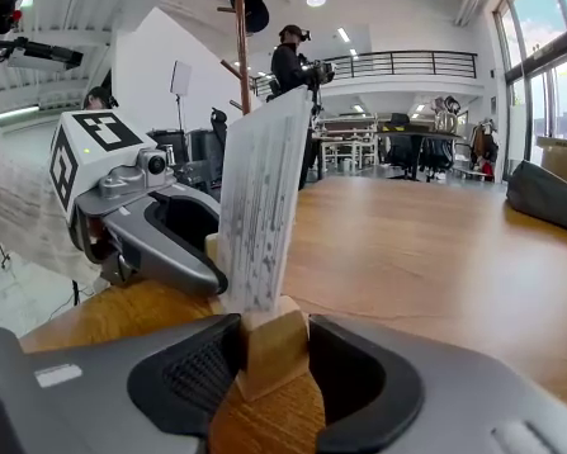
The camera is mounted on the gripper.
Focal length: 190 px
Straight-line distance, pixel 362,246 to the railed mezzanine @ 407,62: 6797 mm.
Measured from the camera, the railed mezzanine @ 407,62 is 3847 mm away.
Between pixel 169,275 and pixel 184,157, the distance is 2864 mm.
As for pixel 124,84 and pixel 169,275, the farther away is pixel 124,84.
